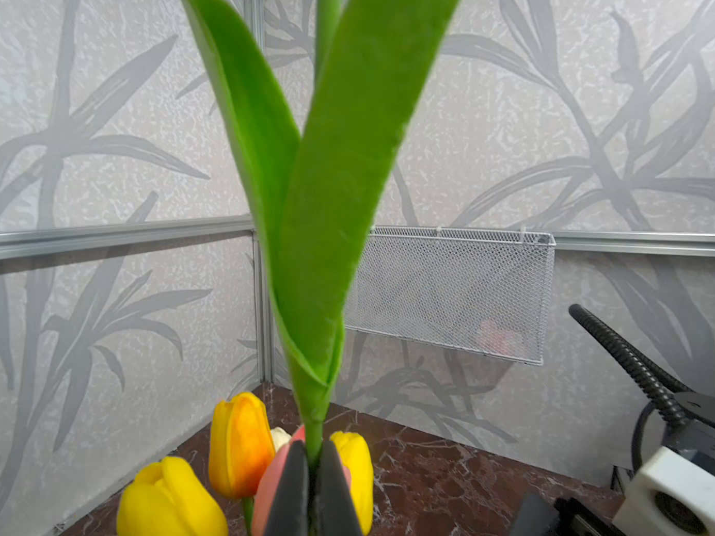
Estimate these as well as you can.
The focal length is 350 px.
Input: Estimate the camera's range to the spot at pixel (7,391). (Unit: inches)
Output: 16.0 in.
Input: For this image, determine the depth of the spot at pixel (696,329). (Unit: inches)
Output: 23.1 in.
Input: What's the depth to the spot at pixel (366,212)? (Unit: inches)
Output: 2.5 in.
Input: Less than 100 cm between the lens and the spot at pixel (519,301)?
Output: Yes.
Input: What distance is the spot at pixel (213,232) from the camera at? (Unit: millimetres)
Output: 676 mm.
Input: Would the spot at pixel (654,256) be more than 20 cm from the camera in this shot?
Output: Yes.
